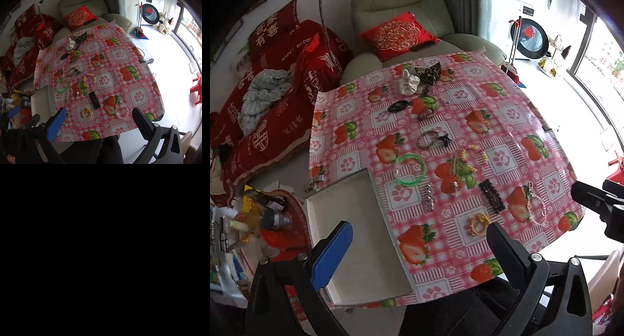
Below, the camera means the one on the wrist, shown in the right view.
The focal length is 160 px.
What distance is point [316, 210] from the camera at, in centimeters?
around 36.5 centimeters
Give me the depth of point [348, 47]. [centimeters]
around 109.3 centimeters
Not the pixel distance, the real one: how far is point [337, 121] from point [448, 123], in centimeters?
around 37.2 centimeters
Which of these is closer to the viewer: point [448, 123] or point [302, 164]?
point [448, 123]
